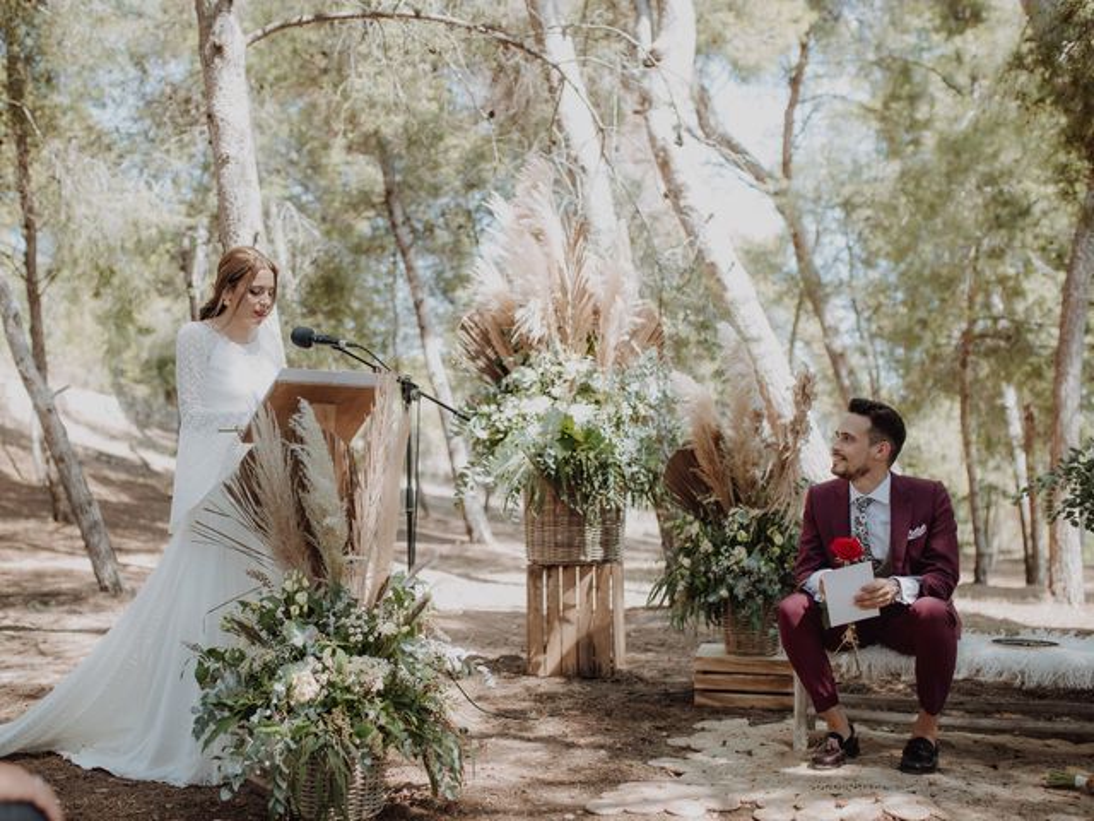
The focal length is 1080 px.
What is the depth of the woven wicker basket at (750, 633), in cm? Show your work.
Edges: (722, 630), (777, 630)
True size ≈ 23.7 cm
Size in the image = 777 - 722 = 55 px
Depth = focal length × true size / size in the image = 1080 × 23.7 / 55 = 465.4 cm
